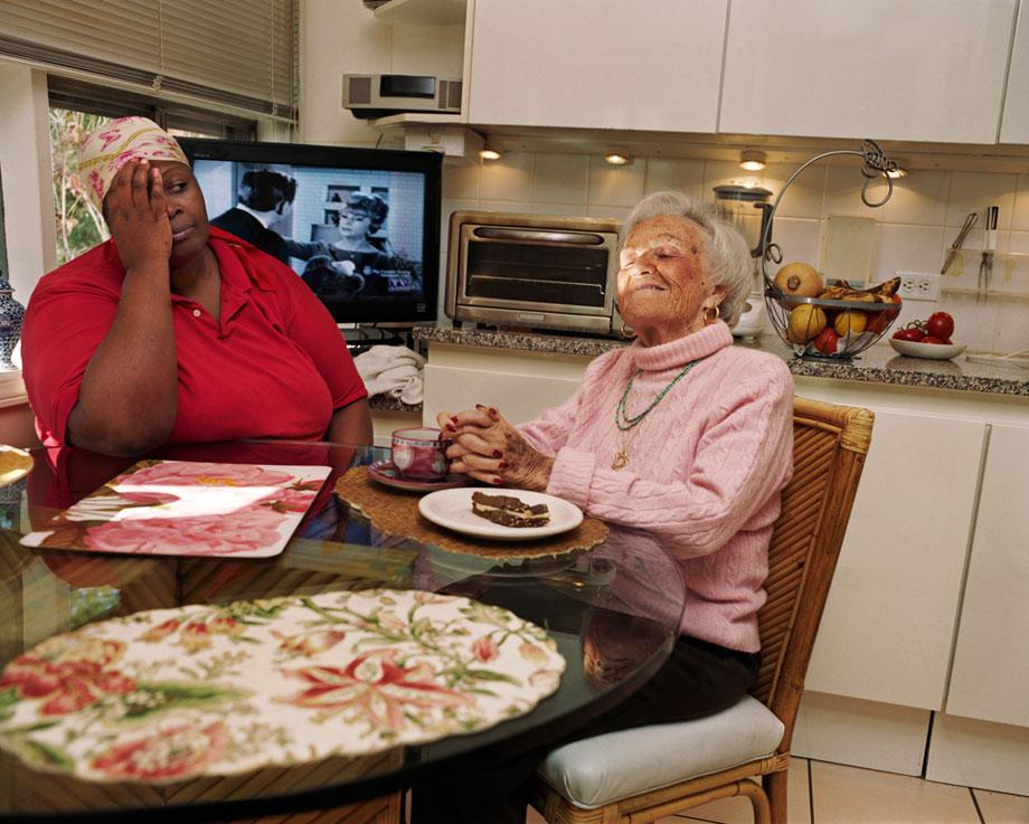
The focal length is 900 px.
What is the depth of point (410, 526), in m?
1.17
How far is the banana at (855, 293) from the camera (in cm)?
218.8
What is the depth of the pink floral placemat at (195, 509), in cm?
114.6
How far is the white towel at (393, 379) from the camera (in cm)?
258.2
